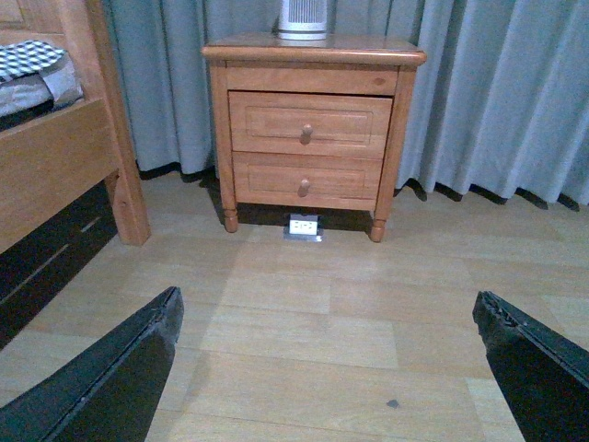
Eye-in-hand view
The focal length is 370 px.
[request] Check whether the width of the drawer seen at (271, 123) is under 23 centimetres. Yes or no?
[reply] Yes
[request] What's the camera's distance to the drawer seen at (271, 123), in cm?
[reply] 86.9 centimetres or so.
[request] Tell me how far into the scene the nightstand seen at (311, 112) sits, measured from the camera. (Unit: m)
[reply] 0.848 metres, roughly.
